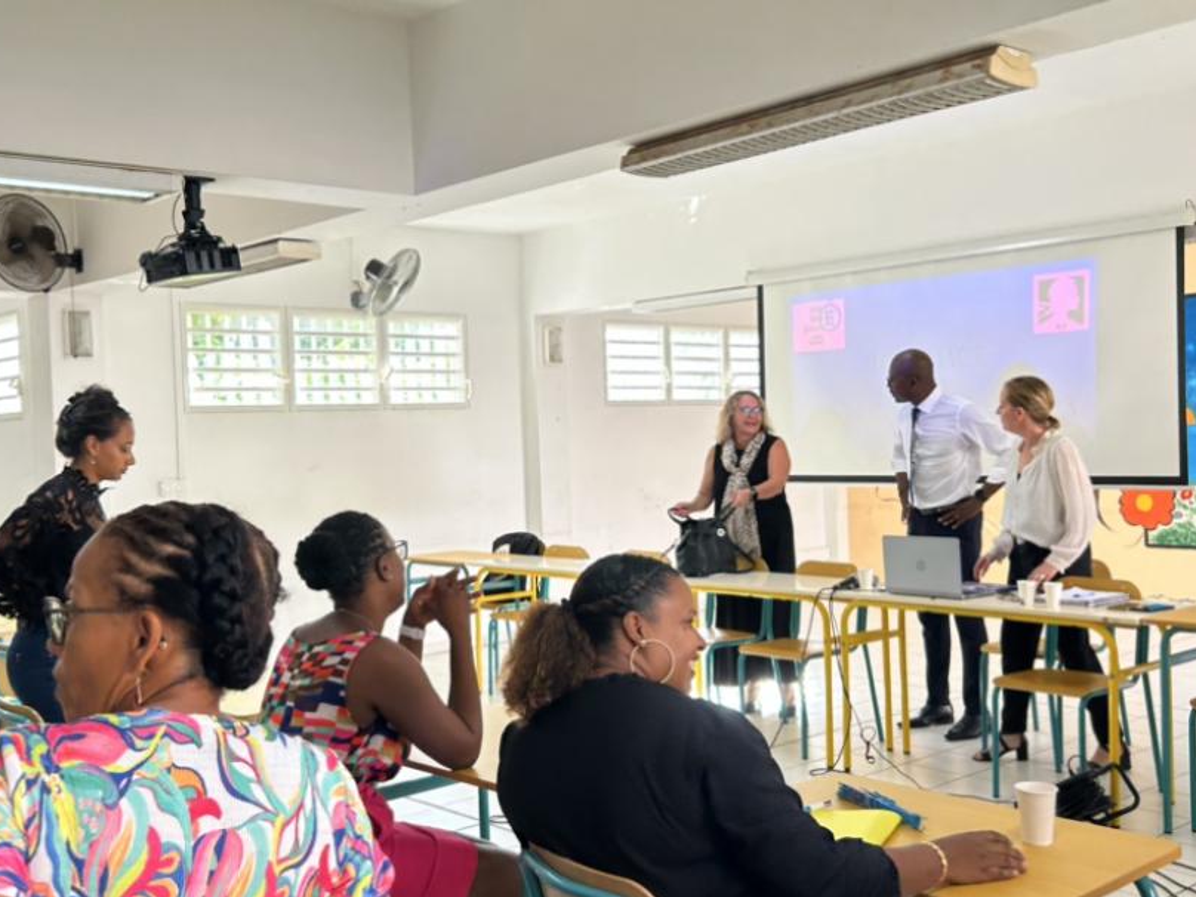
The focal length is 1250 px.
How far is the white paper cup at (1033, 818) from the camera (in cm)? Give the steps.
Edge pixels: (1034, 780), (1035, 847)
Physical span ≈ 11.2 cm
Span in the image = √((1035 − 1034)² + (847 − 780)²) = 67 px
Depth = focal length × physical span ÷ span in the image = 1250 × 11.2 ÷ 67 = 209.0 cm
